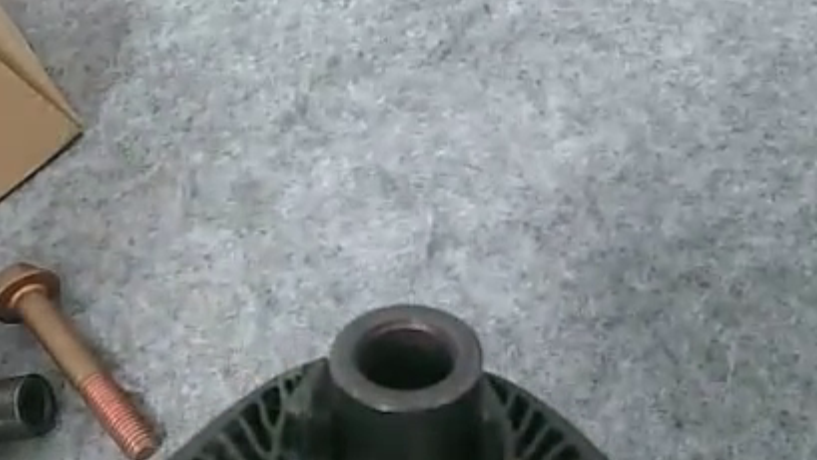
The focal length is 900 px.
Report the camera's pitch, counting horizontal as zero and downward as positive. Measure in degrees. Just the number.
59
